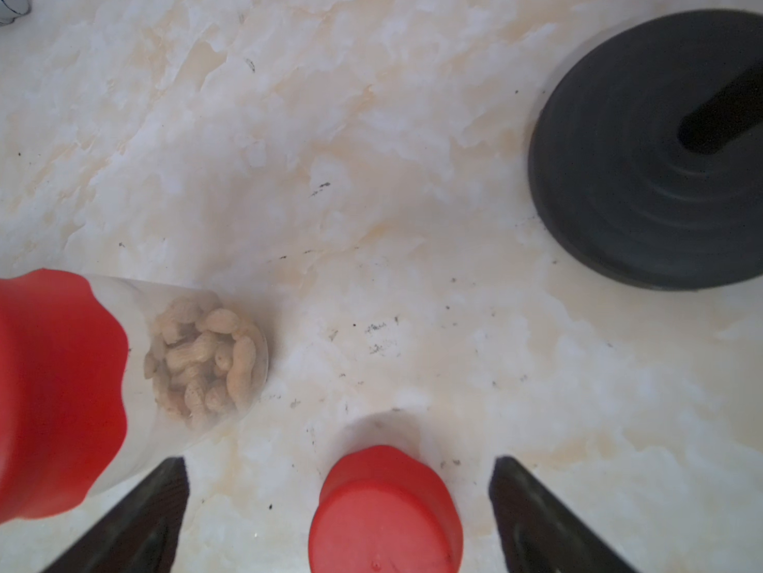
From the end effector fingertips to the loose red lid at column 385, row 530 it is 3 inches.
